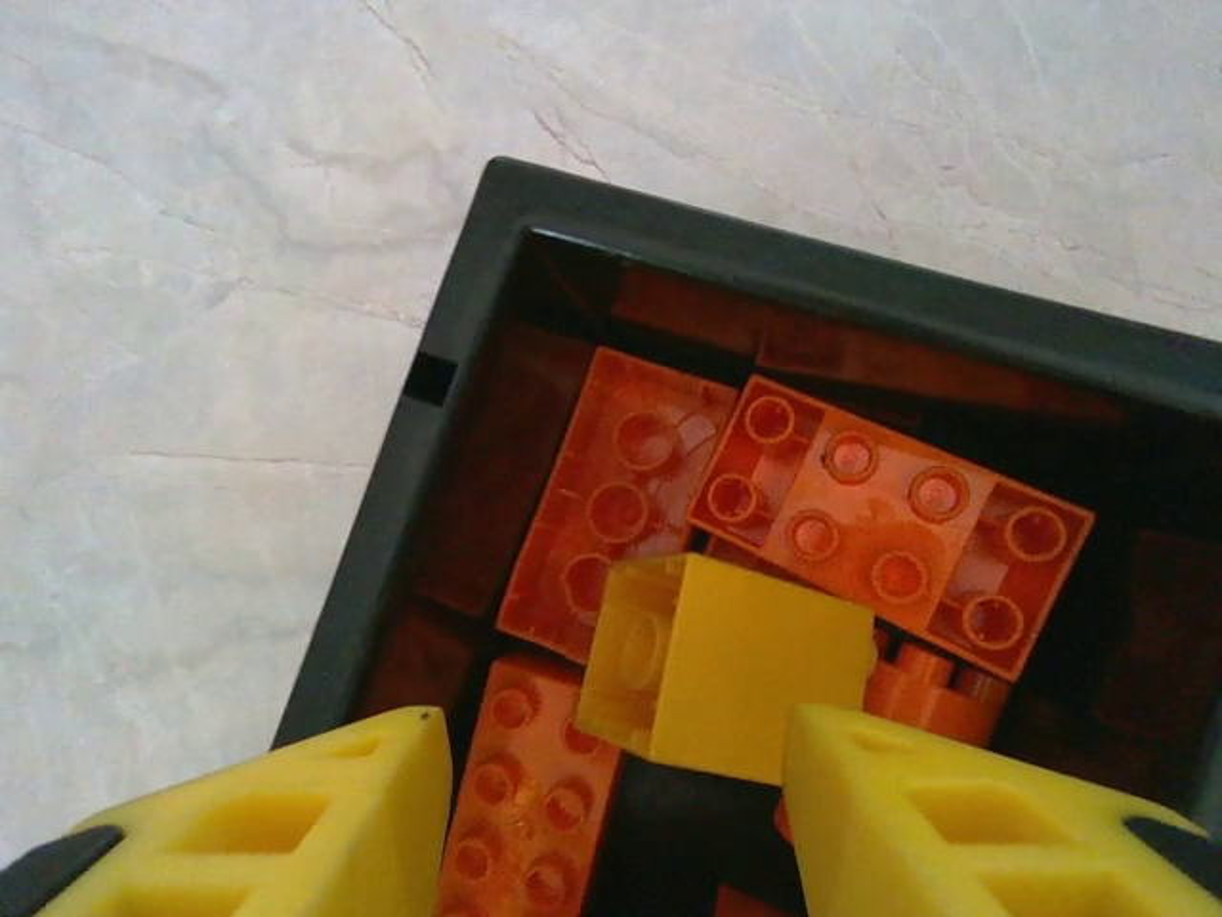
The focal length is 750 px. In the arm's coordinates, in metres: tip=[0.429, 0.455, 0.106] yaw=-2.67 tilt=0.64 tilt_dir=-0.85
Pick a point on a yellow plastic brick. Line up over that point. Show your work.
Yellow plastic brick: at (707, 650)
Spot straight below the gripper: (643, 710)
Offset right in the image ≈ 0.010 m
Offset up in the image ≈ 0.008 m
Image right, in the arm's axes = (cos(yaw), sin(yaw)) = (cos(-2.67), sin(-2.67)) = (-0.891, -0.454)
Image up, in the arm's axes = (-sin(yaw), cos(yaw)) = (0.454, -0.891)
Move = offset right · image right + offset up · image up = 0.010 · (-0.891, -0.454) + 0.008 · (0.454, -0.891) = (-0.005, -0.012) m
New position = tip + move = (0.429, 0.455) + (-0.005, -0.012) = (0.424, 0.443) m
Length of the move = √((-0.005)² + (-0.012)²) = 0.013 m
Lined up before moving (within 0.02 m)? 0.013 < 0.02, so yes
